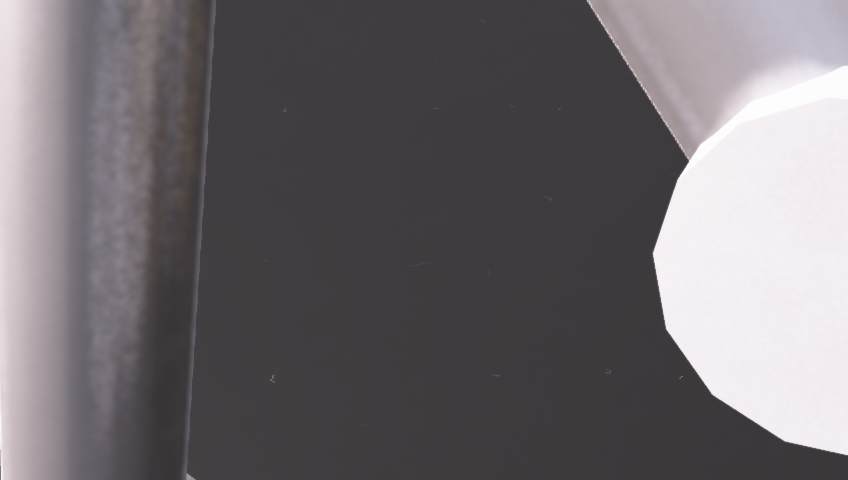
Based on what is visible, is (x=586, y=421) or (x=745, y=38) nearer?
(x=745, y=38)

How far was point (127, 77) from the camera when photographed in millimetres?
254

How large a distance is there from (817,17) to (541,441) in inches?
17.42

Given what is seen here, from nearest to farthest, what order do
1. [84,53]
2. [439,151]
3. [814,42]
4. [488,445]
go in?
[814,42]
[84,53]
[488,445]
[439,151]

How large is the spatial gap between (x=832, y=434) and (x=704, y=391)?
456 mm

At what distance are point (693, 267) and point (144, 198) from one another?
120 millimetres

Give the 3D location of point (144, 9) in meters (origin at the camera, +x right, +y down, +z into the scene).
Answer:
(-0.052, -0.043, 0.249)

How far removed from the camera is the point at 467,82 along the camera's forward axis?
103.3 centimetres

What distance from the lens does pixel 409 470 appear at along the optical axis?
1.957 feet

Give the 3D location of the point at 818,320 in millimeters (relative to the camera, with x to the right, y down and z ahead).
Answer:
(58, 12, 196)

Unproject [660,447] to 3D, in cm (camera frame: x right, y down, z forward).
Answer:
(10.8, 9.5, 61.0)

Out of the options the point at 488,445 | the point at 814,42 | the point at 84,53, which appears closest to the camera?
the point at 814,42

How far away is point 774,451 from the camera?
607 mm

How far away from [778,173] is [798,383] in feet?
0.11

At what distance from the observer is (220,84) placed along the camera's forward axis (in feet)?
3.39

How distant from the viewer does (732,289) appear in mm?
199

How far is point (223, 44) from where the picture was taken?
1.12 m

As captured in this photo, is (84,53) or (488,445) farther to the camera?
(488,445)

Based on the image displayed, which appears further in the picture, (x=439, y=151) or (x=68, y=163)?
(x=439, y=151)

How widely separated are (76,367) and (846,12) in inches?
6.93

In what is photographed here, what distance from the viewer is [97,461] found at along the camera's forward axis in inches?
11.86

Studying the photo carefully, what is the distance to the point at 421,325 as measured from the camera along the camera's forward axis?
70.9 cm

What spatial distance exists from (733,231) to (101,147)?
12.7 centimetres
